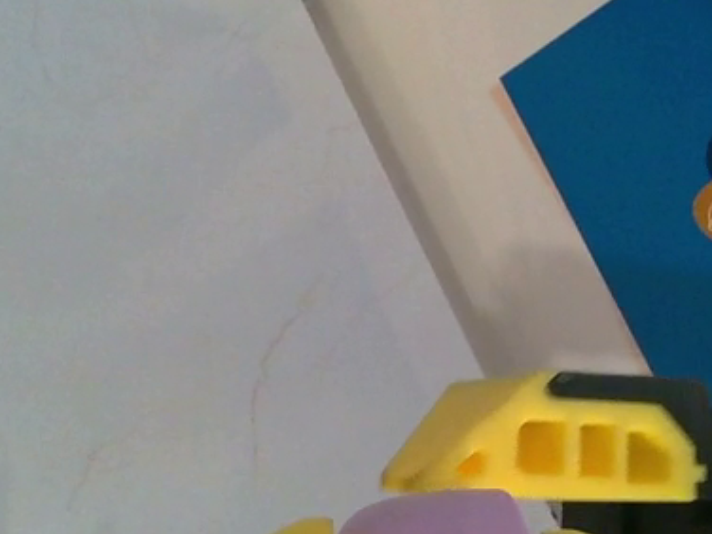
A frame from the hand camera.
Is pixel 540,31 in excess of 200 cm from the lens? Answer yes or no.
no

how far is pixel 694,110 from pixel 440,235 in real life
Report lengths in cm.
28.8 cm

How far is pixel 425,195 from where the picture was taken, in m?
0.818 m

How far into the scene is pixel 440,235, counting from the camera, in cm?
81.2 cm

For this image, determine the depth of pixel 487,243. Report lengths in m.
0.780 m

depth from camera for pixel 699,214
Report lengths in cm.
65.7 cm

